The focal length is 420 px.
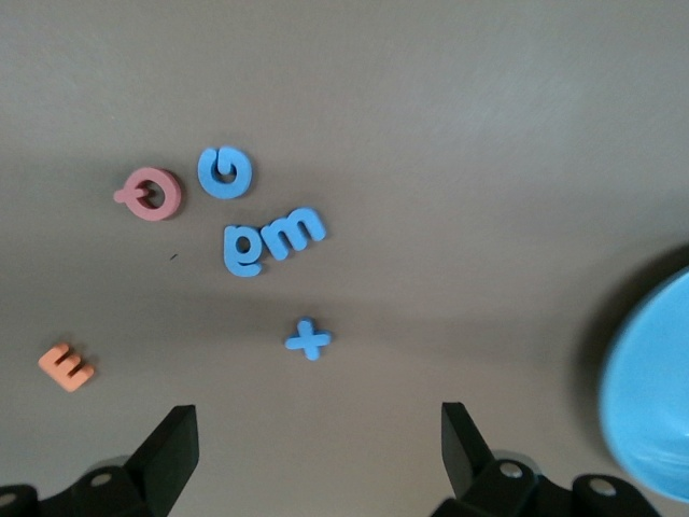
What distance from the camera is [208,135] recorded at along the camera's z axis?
0.840ft

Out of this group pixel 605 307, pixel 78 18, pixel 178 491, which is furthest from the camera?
pixel 605 307

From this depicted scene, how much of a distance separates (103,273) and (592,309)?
1.100 feet

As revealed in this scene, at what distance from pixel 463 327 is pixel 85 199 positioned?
0.869 feet

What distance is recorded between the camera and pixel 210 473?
1.044 feet

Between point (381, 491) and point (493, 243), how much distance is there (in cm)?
21.0

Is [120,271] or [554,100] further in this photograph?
[120,271]

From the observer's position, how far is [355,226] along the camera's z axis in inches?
10.70

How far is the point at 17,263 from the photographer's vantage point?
0.275 m

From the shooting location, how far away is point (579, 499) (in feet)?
0.306

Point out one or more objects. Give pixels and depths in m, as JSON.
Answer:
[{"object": "plus", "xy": [309, 340], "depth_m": 0.282}]

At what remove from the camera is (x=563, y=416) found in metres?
0.308

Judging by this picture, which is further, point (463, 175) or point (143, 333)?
point (143, 333)

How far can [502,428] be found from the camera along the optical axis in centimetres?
31.0

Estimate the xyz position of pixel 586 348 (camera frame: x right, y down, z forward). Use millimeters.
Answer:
(171, 63, 295)

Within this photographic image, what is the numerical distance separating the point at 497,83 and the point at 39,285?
1.069ft

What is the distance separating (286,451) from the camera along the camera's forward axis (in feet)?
1.030

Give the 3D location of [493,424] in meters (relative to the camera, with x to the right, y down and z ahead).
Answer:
(0.110, 0.123, 0.310)
